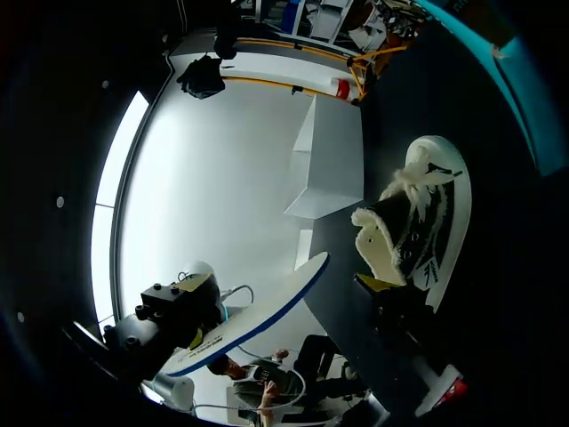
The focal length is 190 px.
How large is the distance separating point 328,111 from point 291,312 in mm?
1672

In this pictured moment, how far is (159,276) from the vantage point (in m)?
1.45

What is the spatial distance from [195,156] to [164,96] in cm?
108.1

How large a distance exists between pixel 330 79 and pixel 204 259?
2.36 metres

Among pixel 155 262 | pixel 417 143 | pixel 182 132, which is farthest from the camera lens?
pixel 182 132

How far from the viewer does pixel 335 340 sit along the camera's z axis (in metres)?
0.38

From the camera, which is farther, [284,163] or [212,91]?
[284,163]

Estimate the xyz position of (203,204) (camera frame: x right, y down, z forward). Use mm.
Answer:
(-740, -71, 1574)

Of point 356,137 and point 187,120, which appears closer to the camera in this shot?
point 356,137

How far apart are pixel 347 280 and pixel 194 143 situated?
1.80 m

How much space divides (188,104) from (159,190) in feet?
3.33

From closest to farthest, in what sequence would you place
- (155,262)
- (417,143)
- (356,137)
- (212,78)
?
(417,143) < (356,137) < (212,78) < (155,262)

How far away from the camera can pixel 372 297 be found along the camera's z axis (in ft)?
0.26

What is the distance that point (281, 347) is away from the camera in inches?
59.69

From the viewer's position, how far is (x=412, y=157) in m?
0.18

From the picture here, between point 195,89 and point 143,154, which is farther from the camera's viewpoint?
point 143,154

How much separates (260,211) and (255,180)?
28.3 cm

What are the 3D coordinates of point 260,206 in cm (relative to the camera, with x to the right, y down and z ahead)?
(-22.3, -4.6, 163.8)

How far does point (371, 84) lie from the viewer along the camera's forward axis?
5.093 ft

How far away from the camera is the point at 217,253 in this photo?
155.1 cm

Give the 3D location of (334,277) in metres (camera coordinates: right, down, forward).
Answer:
(0.137, 0.184, 0.487)

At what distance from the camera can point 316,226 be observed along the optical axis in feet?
2.49

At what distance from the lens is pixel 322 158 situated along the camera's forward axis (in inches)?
16.23
